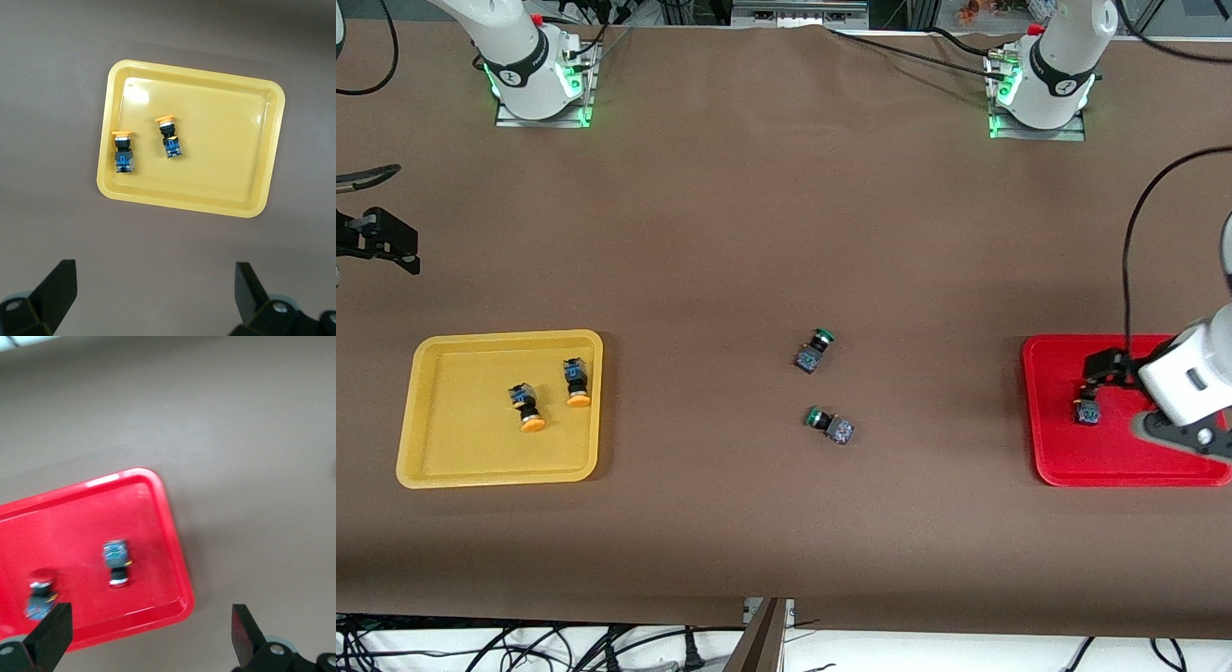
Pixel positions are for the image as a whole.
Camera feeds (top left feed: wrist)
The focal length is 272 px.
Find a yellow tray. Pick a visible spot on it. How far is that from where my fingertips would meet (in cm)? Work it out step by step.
Where the fingertips would meet: pixel (158, 267), depth ~ 16.4 cm
Yellow tray: pixel (230, 140), depth ~ 54.2 cm
Forward = object depth - fingertip depth = 54.2 - 16.4 = 37.8 cm
Right of the fingertips ~ 12.0 cm
Down from the fingertips ~ -11.7 cm
Distance = sqrt(forward**2 + right**2 + down**2) = sqrt(37.8**2 + 12.0**2 + (-11.7)**2) = 41.3 cm
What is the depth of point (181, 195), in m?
0.553
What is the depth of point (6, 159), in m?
0.551
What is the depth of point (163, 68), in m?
0.504
